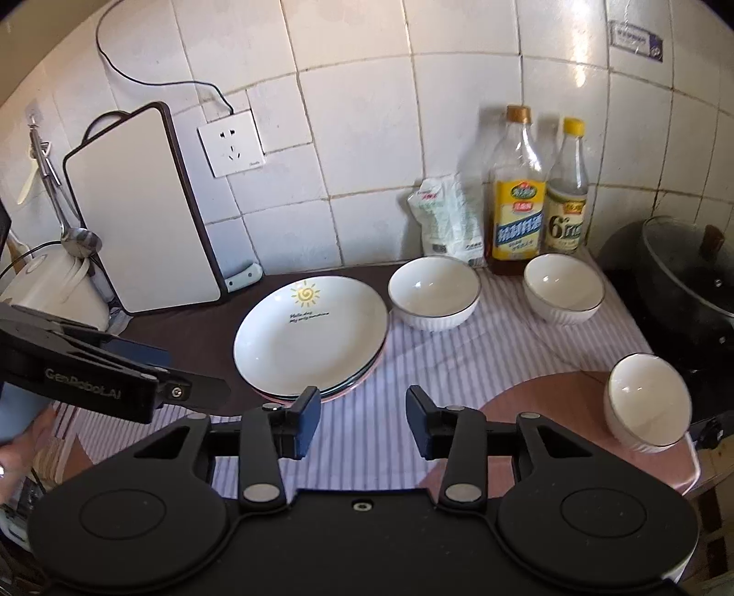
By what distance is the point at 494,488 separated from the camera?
0.286 meters

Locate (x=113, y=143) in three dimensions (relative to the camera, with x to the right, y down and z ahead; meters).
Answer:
(-0.403, -0.282, 0.380)

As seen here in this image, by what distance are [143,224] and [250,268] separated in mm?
211

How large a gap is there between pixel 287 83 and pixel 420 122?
0.622 ft

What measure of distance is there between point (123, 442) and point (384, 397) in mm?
390

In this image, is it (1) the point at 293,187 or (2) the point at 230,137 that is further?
(1) the point at 293,187

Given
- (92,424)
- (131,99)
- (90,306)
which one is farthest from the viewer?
(90,306)

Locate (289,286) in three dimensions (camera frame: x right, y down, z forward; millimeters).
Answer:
(-106, -47, 483)

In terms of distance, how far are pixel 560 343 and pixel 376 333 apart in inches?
9.78

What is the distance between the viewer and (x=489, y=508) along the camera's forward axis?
5.4cm

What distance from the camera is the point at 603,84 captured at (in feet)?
1.028

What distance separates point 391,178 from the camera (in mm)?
473

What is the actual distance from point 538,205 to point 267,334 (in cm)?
42.1

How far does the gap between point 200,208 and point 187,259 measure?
9.0 centimetres

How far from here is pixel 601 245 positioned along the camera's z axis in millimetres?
518

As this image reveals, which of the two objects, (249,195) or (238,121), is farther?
(249,195)

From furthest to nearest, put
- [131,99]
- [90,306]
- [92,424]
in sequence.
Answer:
[90,306] > [92,424] > [131,99]

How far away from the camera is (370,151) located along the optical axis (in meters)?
0.443

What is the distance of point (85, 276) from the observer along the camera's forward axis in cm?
50.6

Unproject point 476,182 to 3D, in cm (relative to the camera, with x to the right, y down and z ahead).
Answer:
(17.3, -20.6, 46.3)

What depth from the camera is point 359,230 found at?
1.771ft

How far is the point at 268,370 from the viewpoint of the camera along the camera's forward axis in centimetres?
40.8

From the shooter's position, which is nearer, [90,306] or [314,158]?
[314,158]
